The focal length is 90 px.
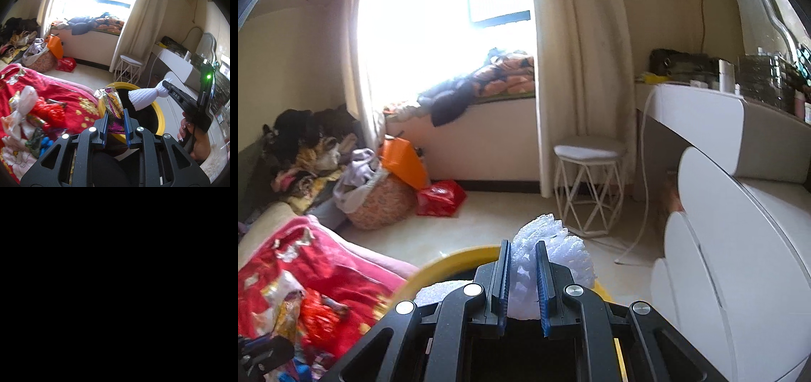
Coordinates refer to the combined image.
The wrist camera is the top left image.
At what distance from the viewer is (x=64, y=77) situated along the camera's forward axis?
115.5 centimetres

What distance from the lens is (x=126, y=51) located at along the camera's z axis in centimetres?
120.6

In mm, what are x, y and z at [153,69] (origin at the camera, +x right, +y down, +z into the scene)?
(636, -363, 1358)

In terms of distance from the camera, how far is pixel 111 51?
1.350m

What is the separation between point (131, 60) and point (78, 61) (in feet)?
3.395

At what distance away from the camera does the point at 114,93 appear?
0.137 meters

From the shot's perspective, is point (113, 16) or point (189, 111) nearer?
point (189, 111)

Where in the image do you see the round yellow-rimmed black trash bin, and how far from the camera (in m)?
(161,115), 0.330 m

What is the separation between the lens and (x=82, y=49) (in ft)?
4.439

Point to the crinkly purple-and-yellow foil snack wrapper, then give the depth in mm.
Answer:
(113, 106), 121 mm

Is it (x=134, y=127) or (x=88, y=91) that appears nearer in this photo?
(x=134, y=127)

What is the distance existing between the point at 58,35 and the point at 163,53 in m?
1.752

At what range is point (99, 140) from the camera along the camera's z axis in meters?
0.068

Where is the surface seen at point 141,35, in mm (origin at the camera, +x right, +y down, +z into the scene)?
(372, -814, 1043)

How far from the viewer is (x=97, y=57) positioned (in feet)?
4.741

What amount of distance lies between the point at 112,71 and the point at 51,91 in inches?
42.20

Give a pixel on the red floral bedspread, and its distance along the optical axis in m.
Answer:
[60, 92], 0.291 m

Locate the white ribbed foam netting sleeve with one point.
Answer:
(145,96)

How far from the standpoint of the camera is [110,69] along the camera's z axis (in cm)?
126.7

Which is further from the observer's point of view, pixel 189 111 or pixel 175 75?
pixel 175 75

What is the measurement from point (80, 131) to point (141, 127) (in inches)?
7.83

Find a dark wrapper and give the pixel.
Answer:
(56, 102)
